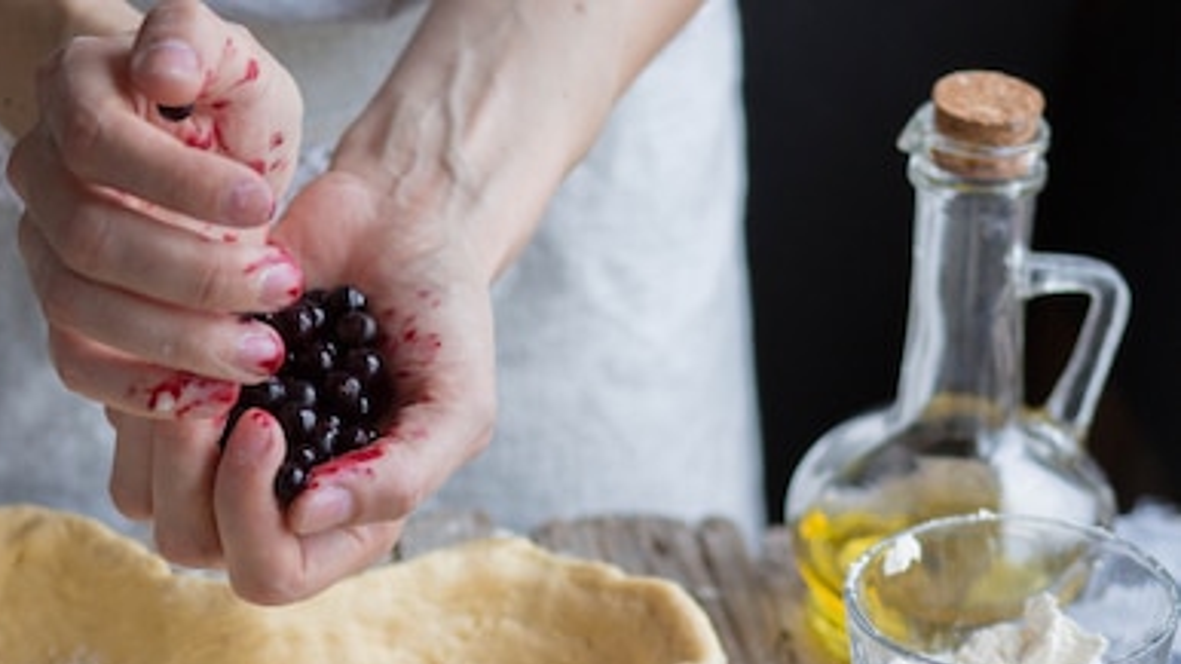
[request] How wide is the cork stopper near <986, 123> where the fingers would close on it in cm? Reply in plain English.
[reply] Side to side, the width of the cork stopper near <986, 123> is about 3.2 cm.
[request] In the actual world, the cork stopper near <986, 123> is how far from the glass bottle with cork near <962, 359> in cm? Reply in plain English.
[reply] In the real scene, the cork stopper near <986, 123> and the glass bottle with cork near <962, 359> are separated by 7.5 cm, point to point.
